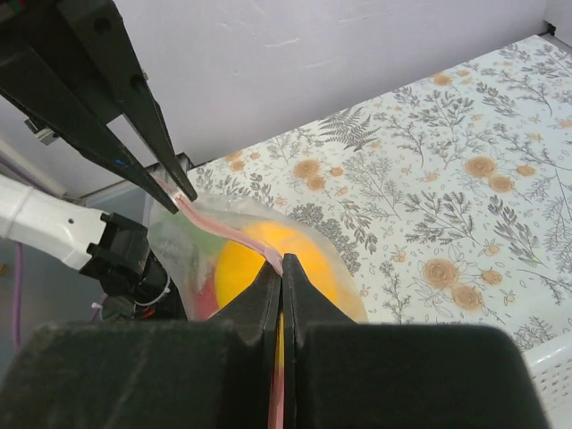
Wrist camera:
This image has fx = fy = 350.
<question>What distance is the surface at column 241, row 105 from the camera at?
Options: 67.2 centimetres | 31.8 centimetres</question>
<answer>67.2 centimetres</answer>
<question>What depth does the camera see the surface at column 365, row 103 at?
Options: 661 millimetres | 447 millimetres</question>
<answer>661 millimetres</answer>
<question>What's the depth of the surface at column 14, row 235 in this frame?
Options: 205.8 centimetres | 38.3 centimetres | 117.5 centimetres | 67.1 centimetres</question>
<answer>38.3 centimetres</answer>
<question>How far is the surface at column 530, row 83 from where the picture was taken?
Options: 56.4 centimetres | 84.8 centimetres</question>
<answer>56.4 centimetres</answer>
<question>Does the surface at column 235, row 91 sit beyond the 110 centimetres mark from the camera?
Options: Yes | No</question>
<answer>No</answer>
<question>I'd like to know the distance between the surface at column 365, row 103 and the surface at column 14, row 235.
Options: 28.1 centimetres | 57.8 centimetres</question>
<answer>57.8 centimetres</answer>
